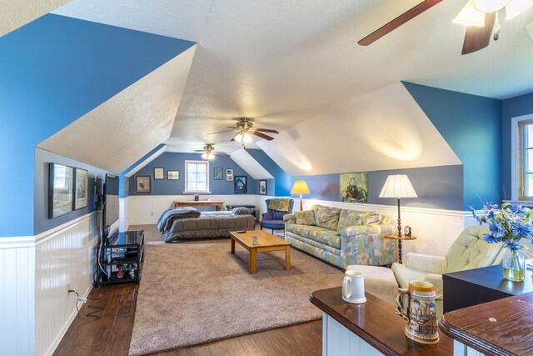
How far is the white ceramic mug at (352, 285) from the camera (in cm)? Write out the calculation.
Endpoints: (354, 270), (354, 304)
Real size ≈ 13.3 cm
Size in the image = 304 - 270 = 34 px
Focal length ≈ 280 px
Distance = focal length × real size / size in the image = 280 × 13.3 / 34 = 109.5 cm
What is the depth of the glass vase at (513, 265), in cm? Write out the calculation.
Endpoints: (513, 250), (513, 281)
Real size ≈ 17.5 cm
Size in the image = 281 - 250 = 31 px
Distance = focal length × real size / size in the image = 280 × 17.5 / 31 = 158.1 cm
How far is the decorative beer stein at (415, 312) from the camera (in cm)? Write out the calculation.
Endpoints: (414, 280), (419, 343)
Real size ≈ 18.8 cm
Size in the image = √((419 - 414)² + (343 - 280)²) = 63 px
Distance = focal length × real size / size in the image = 280 × 18.8 / 63 = 83.6 cm
